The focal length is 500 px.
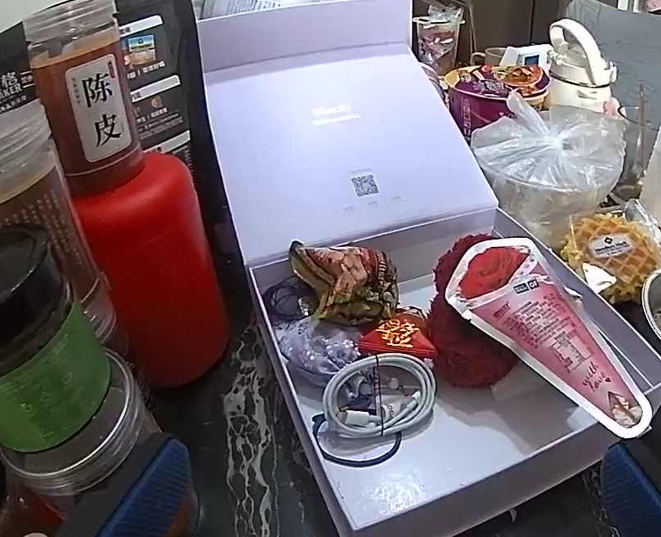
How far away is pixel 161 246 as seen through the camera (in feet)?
0.981

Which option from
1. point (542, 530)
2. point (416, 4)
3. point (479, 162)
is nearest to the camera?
point (542, 530)

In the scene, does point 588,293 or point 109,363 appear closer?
point 109,363

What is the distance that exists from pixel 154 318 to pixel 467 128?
433mm

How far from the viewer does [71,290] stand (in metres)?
0.198

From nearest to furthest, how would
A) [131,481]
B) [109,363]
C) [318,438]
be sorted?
[131,481] → [109,363] → [318,438]

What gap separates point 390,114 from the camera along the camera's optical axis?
0.451m

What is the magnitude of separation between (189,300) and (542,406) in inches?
9.90

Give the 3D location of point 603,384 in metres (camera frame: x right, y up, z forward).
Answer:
(0.151, -0.064, 0.245)

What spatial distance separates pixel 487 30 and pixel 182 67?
3.508 m

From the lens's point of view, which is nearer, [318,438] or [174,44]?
[318,438]

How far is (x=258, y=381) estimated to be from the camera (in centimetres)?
35.9

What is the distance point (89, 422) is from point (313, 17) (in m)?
0.414

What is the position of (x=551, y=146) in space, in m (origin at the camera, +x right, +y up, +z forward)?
(0.200, 0.114, 0.419)

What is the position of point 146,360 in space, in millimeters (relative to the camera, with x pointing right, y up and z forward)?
(-129, -62, 330)

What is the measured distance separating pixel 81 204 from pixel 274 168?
0.175 meters

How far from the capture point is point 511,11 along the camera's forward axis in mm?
2893

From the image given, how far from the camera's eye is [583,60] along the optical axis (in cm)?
51.2

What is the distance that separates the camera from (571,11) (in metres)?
0.840

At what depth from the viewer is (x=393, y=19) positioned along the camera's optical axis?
0.481 m

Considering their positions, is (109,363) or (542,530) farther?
(542,530)

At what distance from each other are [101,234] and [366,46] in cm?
34.9

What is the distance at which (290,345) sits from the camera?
33.6 centimetres
